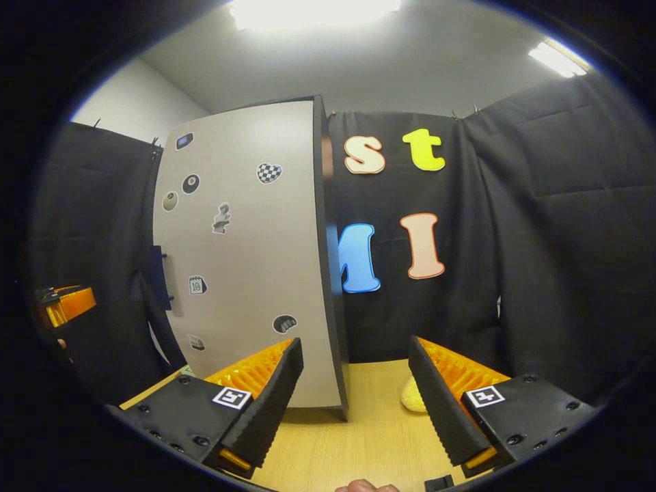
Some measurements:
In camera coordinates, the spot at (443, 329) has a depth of 81.9 centimetres.
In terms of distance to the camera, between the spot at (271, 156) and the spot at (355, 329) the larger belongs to the spot at (355, 329).
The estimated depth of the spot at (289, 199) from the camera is 39.3 centimetres.
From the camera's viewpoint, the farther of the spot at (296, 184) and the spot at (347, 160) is the spot at (347, 160).
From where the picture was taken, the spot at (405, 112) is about 94.9 centimetres away.
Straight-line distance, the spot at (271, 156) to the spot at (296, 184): 8.5 centimetres.
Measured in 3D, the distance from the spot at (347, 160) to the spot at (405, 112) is 52.8 centimetres.
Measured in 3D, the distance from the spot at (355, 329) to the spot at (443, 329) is 40.4 centimetres.
